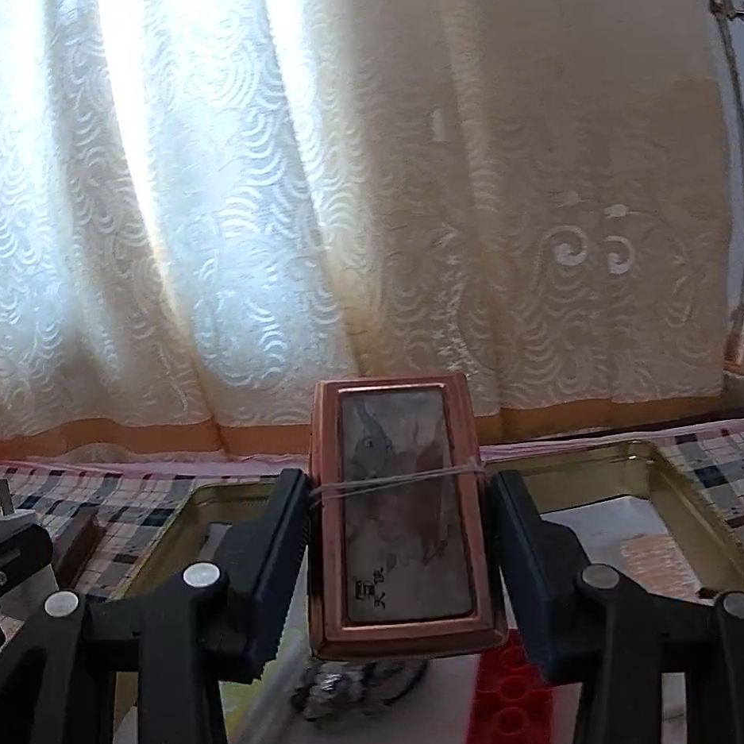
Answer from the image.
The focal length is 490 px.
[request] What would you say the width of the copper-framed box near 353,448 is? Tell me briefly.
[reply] Somewhere near 3.8 cm.
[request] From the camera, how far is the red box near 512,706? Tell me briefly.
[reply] Its depth is about 14.5 cm.
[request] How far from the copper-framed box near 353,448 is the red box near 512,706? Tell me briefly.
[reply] That's roughly 12.5 cm.
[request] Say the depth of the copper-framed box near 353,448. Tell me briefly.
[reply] The depth is 11.8 cm.
